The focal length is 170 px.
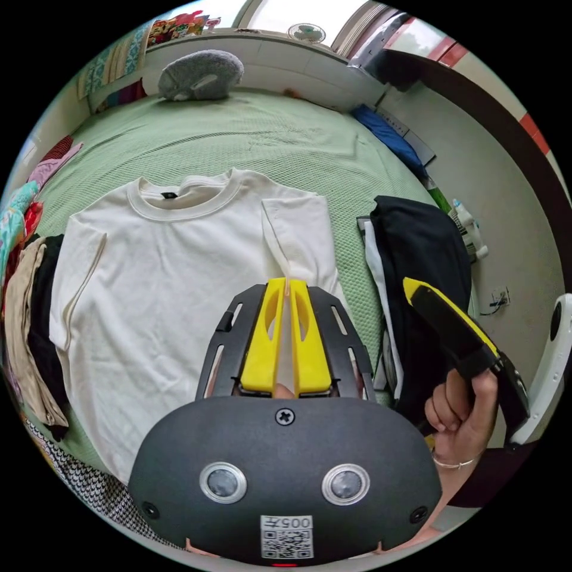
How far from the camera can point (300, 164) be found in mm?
381

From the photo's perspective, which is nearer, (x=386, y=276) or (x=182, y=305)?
(x=182, y=305)

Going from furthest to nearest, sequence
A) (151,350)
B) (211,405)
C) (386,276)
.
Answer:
(386,276) → (151,350) → (211,405)

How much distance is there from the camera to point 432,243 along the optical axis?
246 millimetres

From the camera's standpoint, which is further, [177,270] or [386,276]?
[386,276]

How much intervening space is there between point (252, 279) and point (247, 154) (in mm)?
355

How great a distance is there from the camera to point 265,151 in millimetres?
369

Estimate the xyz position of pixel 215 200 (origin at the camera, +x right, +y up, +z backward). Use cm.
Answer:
(-14.1, 17.3, -28.0)

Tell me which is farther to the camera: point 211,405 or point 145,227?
point 145,227

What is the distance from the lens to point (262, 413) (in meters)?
0.05

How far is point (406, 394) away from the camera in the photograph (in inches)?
7.76

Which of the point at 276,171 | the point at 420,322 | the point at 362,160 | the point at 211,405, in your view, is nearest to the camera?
the point at 211,405

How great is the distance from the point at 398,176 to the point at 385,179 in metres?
0.20

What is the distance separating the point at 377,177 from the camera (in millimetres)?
509

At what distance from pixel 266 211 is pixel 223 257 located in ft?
0.40

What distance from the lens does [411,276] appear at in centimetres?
24.0

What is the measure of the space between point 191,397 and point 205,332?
100 mm

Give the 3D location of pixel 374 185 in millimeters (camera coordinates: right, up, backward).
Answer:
(300, 365, -471)

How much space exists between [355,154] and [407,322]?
0.70m

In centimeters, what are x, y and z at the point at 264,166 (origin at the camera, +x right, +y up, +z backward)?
(-5.7, 29.9, -34.0)

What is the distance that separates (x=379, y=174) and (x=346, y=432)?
78.8 cm

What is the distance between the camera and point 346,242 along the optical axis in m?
0.33

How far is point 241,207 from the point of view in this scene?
0.29 metres
